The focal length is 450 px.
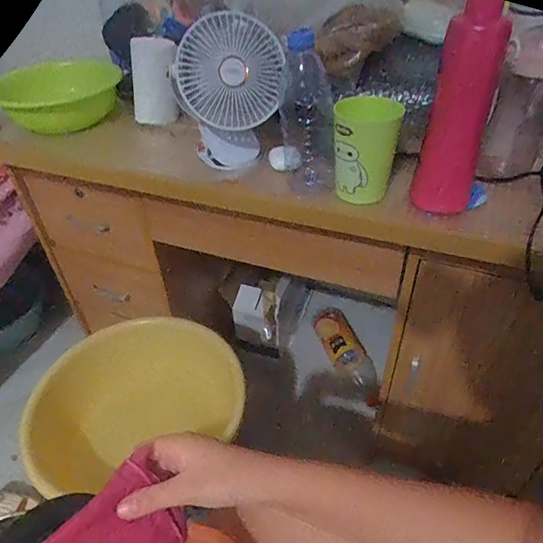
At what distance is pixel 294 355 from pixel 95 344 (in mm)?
594

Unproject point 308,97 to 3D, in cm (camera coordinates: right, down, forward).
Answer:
(4.5, -21.3, 54.4)

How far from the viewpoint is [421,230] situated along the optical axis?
57.3 centimetres

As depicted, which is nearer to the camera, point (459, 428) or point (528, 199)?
point (528, 199)

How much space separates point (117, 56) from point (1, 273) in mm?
575

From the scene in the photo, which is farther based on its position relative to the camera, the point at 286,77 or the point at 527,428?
the point at 527,428

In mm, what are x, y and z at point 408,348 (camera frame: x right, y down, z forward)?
(243, 137, 793)

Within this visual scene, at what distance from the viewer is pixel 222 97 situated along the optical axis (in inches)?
23.07

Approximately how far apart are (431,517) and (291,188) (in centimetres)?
41.3

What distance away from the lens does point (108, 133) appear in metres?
0.793

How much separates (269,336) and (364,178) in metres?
0.729

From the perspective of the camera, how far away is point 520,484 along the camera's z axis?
93.4cm

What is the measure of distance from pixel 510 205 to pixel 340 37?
0.316 metres

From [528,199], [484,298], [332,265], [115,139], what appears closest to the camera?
[528,199]

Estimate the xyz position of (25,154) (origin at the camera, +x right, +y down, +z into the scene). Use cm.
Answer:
(-43.4, -20.7, 78.8)

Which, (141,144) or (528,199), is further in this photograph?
(141,144)

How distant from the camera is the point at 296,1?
712 mm

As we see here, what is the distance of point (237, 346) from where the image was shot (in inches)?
50.78

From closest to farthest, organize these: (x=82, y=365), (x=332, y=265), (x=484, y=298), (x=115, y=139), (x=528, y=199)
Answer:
(x=528, y=199), (x=484, y=298), (x=332, y=265), (x=115, y=139), (x=82, y=365)

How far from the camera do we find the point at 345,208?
0.588m

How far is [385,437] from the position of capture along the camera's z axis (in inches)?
39.01

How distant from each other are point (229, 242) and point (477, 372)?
48.9 cm

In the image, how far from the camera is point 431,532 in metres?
0.370
